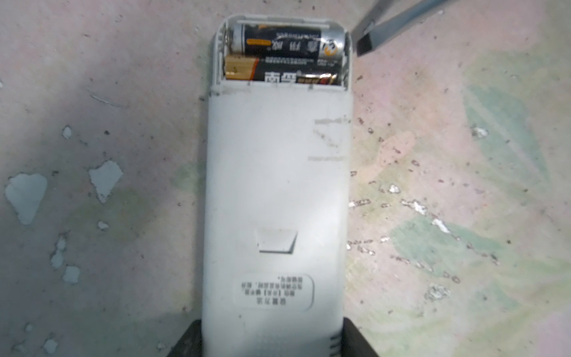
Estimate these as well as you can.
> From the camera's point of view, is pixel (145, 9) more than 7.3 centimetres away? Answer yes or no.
Yes
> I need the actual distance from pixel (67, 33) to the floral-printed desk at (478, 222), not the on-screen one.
19.4 centimetres
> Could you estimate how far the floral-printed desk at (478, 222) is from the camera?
10.3 centimetres
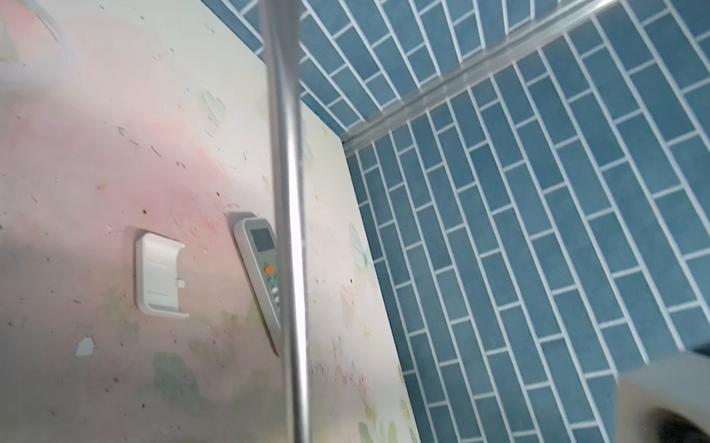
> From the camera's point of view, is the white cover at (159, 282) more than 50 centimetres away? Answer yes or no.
No
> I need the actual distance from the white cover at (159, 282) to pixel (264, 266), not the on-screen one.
11.5 centimetres
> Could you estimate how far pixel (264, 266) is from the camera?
35.4 centimetres
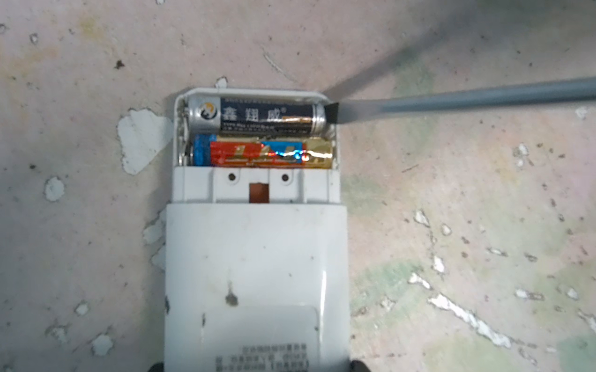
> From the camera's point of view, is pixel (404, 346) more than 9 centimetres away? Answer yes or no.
Yes
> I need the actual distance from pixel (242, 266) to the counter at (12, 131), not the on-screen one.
8.5 centimetres
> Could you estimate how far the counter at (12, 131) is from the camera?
9.0 centimetres
